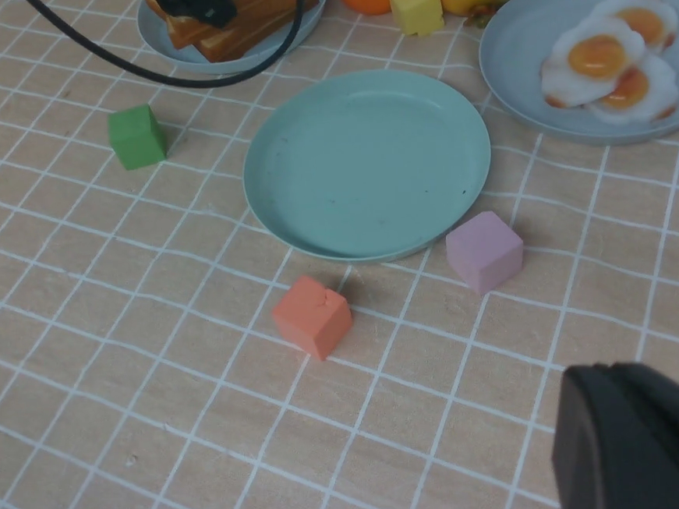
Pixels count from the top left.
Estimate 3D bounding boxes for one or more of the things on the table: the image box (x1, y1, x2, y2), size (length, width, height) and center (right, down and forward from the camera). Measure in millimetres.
- orange cube: [272, 276, 352, 361], [38, 37, 35], [-17, 44, 461] mm
- purple cube: [446, 211, 523, 295], [39, 36, 34], [95, 1, 467] mm

